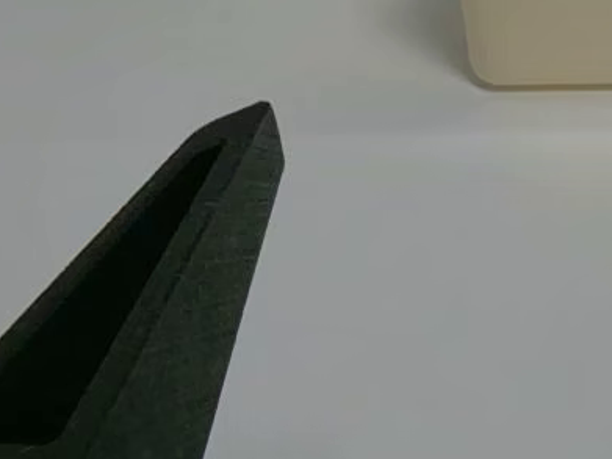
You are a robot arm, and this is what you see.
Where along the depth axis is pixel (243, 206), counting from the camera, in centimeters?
About 11 cm from the camera.
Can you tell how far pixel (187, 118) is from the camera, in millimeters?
About 363 mm.
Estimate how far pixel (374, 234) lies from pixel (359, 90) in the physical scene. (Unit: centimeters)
Roughly 8 cm in a straight line.
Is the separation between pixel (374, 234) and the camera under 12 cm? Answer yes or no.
No
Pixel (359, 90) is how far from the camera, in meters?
I'd estimate 0.36 m.
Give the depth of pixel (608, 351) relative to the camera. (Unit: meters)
0.24 m or so.
